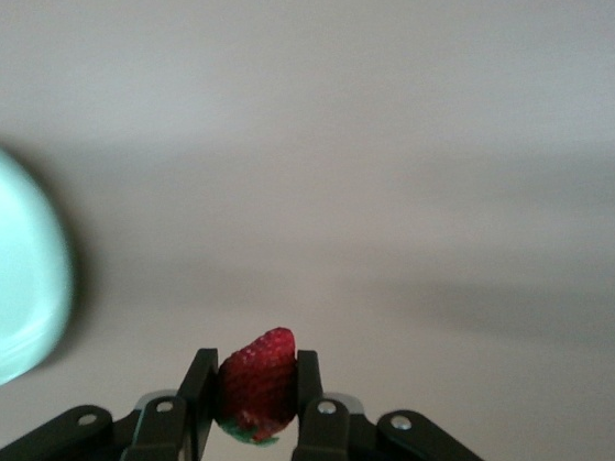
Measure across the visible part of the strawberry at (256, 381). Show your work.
True size ≈ 3.4 cm
Endpoints: (254, 443), (258, 338)
Apparent size = √((258 - 254)² + (443 - 338)²) = 105 px
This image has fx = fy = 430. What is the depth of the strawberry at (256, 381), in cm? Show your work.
Depth = focal length × true size / apparent size = 430 × 3.4 / 105 = 13.9 cm
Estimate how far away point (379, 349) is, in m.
0.29
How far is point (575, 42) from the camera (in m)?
0.23
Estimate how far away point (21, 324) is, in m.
0.33
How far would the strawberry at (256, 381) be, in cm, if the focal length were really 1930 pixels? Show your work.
Depth = focal length × true size / apparent size = 1930 × 3.4 / 105 = 62.5 cm
